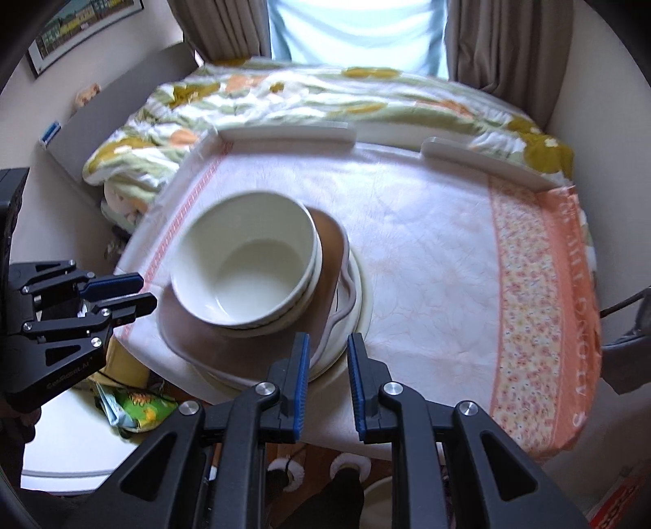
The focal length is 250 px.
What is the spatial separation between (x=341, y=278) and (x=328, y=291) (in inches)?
0.51

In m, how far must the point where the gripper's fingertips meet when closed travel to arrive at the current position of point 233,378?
0.074

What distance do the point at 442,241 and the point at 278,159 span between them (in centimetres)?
27.2

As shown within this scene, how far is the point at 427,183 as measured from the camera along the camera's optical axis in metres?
0.311

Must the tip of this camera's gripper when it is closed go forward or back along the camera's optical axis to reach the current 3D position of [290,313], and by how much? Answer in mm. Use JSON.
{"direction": "forward", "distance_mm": 31}

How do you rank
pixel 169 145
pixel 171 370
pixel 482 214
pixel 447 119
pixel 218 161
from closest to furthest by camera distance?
pixel 171 370 < pixel 482 214 < pixel 218 161 < pixel 447 119 < pixel 169 145

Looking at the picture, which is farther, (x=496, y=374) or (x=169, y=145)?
(x=169, y=145)

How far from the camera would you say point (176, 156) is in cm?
65.2

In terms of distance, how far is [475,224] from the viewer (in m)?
0.278

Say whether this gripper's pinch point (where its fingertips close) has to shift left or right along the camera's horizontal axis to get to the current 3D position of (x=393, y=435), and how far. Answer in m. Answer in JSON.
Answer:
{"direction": "right", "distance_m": 0.021}

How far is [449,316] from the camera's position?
0.232 metres

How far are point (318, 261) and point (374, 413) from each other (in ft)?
0.381

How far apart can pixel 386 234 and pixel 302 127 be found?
0.228m

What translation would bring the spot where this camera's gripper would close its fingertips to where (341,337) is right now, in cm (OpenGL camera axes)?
(1.0, -0.8, -5.3)

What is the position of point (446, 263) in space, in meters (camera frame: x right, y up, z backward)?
(0.136, 0.016, -0.258)

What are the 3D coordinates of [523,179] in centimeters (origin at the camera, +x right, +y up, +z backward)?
(31.9, 15.8, -28.6)

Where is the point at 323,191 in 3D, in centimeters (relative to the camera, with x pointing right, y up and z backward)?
(-0.3, 11.5, -32.0)

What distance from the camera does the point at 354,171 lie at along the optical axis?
331 mm

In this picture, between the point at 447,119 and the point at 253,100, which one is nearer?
the point at 447,119

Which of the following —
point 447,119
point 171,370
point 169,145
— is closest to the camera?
point 171,370

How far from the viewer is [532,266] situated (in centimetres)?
24.3

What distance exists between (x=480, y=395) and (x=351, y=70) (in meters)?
1.240

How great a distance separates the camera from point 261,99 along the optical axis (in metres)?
0.817

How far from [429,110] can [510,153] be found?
0.282 meters

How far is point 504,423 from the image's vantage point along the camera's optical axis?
6.85 inches

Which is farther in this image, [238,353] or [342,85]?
[342,85]

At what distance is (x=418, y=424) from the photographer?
6.1 cm
